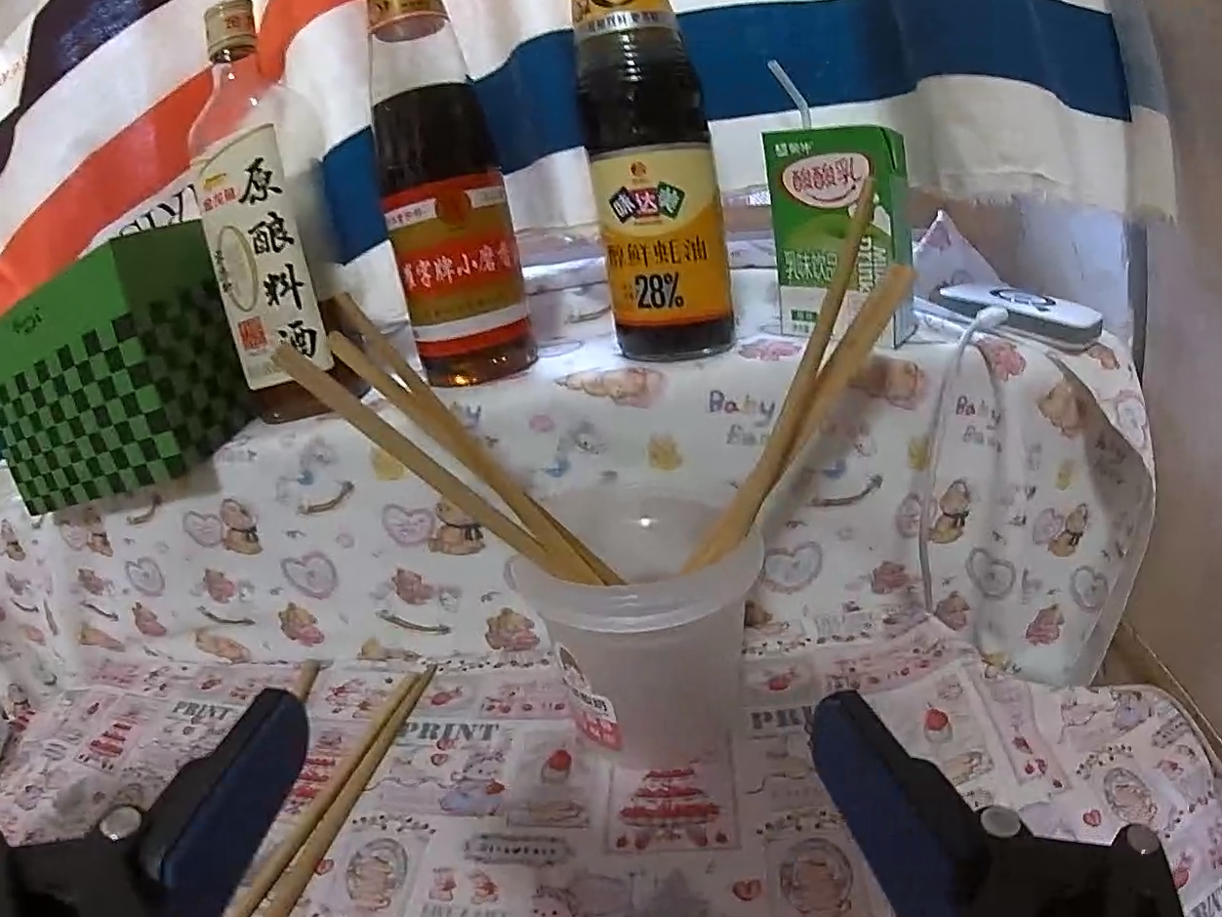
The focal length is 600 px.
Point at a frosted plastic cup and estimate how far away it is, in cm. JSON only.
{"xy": [649, 656], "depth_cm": 20.3}
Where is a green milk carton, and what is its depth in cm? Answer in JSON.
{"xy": [817, 172], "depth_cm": 22.5}
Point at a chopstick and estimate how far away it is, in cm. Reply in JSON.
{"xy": [410, 687], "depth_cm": 31.1}
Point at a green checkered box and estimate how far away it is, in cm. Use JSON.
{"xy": [112, 383], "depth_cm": 23.9}
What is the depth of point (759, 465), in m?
0.206
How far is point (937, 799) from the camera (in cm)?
6.6
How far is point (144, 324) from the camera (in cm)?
23.2
